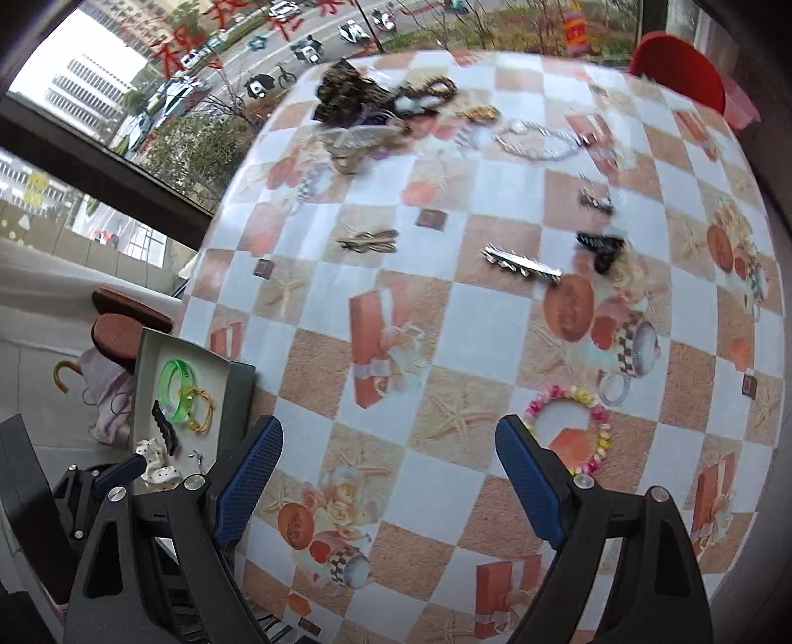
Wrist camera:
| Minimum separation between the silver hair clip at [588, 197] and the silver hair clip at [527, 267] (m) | 0.077 |
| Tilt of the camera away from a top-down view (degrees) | 22 |
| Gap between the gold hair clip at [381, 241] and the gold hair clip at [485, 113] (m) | 0.161 |
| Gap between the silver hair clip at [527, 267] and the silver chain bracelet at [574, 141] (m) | 0.110 |
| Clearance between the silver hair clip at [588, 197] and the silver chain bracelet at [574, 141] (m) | 0.030 |
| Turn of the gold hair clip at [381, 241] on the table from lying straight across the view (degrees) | 7 |
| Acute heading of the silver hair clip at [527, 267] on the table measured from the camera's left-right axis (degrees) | 27 |
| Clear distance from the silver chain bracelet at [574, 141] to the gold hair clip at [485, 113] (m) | 0.016 |
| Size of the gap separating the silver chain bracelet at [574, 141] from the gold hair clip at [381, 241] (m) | 0.140 |
